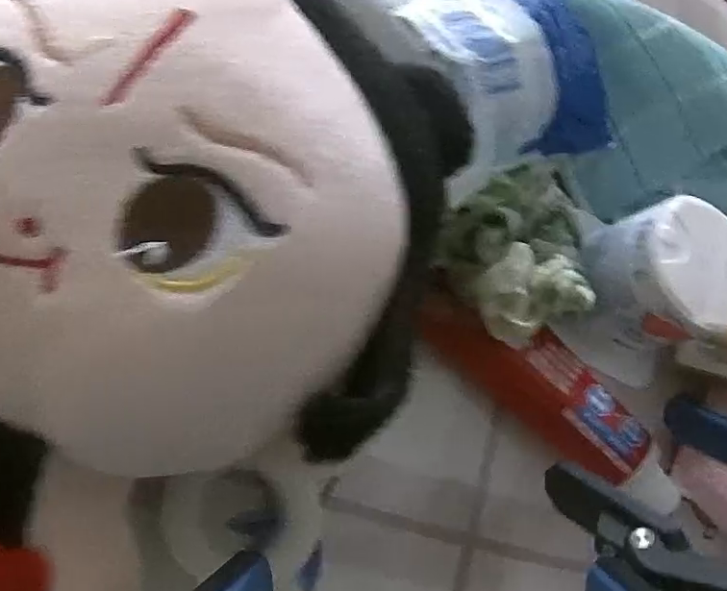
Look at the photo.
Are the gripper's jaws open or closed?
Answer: The gripper looks open, with its blue-tipped fingers apart at the bottom edge.
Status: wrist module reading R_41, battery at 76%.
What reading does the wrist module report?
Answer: R_41
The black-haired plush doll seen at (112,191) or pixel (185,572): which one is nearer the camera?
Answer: The black-haired plush doll seen at (112,191).
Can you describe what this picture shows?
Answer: A plush toy with a large embroidered face and dark hair fills the left side, with a red tube, a white container, a curly green item and other objects crowded to its right.
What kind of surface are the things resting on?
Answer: A pale tiled surface
